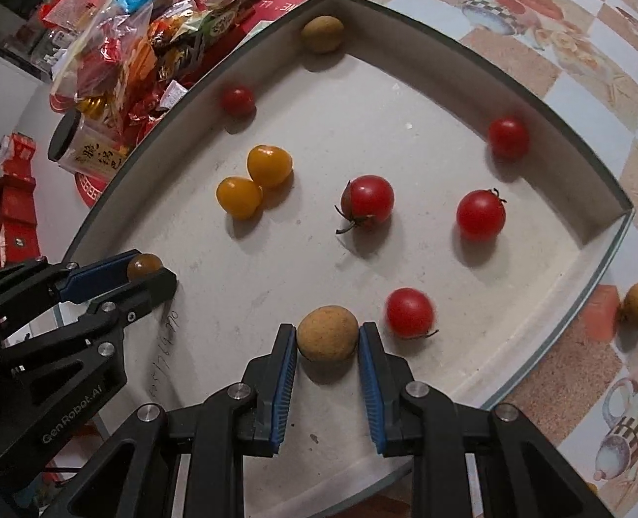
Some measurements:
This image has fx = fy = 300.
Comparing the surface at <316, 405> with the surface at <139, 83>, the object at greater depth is the surface at <139, 83>.
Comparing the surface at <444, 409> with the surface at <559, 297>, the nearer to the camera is the surface at <444, 409>.
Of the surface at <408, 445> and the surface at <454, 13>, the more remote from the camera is the surface at <454, 13>.
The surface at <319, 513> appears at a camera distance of ninety-two millimetres.
